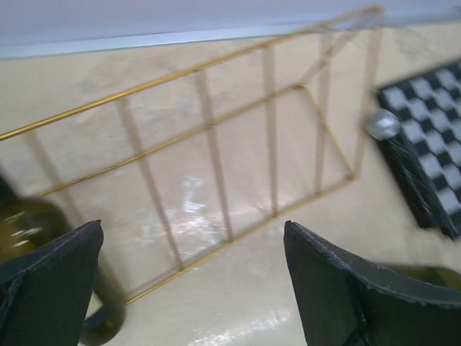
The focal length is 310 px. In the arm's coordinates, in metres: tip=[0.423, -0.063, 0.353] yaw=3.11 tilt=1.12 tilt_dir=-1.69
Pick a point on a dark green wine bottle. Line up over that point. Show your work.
Dark green wine bottle: pixel (27, 223)
Spot straight below the gripper: (160, 249)
Error right in the image ≈ -0.127 m
Error up in the image ≈ 0.015 m
Image right, in the arm's axes = (cos(yaw), sin(yaw)) = (cos(3.11), sin(3.11)) = (-1.000, 0.032)
Image up, in the arm's axes = (-sin(yaw), cos(yaw)) = (-0.032, -1.000)
Move = error right · image right + error up · image up = -0.127 · (-1.000, 0.032) + 0.015 · (-0.032, -1.000) = (0.127, -0.019) m
Target = tip + move = (0.423, -0.063) + (0.127, -0.019) = (0.550, -0.082) m
Distance to move = √(0.127² + (-0.019)²) = 0.128 m
Lined up before the move (within 0.02 m)? 0.128 ≥ 0.02, so no
